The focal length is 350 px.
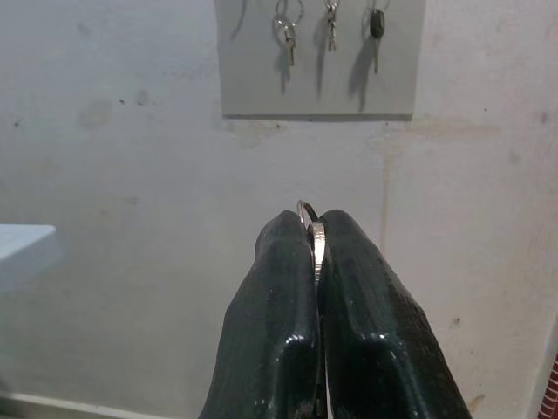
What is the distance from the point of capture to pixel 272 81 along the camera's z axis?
1.850ft

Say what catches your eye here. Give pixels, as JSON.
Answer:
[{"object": "metal key ring", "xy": [311, 228]}]

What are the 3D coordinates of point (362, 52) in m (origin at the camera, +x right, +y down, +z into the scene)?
(0.121, -0.229, 0.519)

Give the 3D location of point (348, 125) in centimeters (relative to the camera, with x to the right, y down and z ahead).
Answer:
(10.9, -13.2, 56.4)

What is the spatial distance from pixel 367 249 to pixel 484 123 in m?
0.56

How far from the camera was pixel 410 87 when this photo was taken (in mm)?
527

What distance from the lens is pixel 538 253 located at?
0.59m

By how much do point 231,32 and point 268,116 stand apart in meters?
0.14

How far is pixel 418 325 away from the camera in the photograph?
6.1cm

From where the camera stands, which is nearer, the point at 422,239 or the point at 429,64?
the point at 429,64

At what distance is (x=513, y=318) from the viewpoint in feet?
2.08

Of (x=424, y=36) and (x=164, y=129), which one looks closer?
(x=424, y=36)

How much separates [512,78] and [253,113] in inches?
15.35

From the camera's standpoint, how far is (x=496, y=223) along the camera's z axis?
0.58 m

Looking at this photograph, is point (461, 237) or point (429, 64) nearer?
point (429, 64)

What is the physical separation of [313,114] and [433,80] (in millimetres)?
184

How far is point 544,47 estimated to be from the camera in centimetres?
48.7

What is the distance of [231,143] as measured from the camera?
0.62 meters
